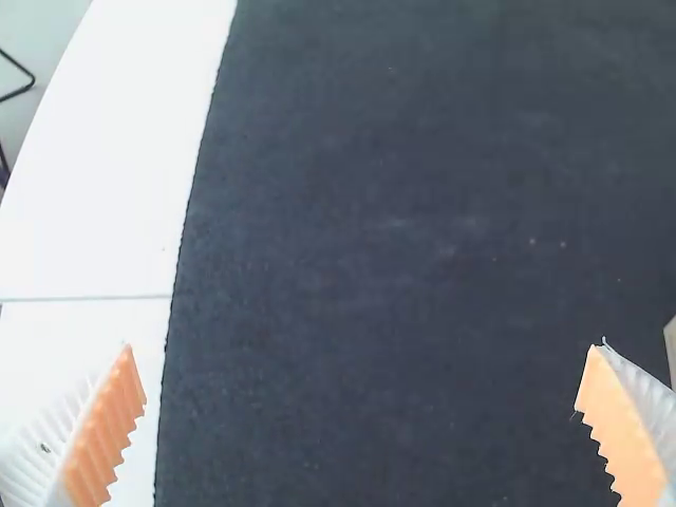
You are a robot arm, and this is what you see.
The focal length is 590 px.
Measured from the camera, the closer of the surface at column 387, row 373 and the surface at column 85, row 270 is the surface at column 387, row 373.
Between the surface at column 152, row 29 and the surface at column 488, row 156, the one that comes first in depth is the surface at column 488, row 156.
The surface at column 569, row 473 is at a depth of 0.364 metres.
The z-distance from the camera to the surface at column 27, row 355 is 0.454 metres.
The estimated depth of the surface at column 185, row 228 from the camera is 0.485 metres.
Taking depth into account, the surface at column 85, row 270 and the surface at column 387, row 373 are 0.301 metres apart.
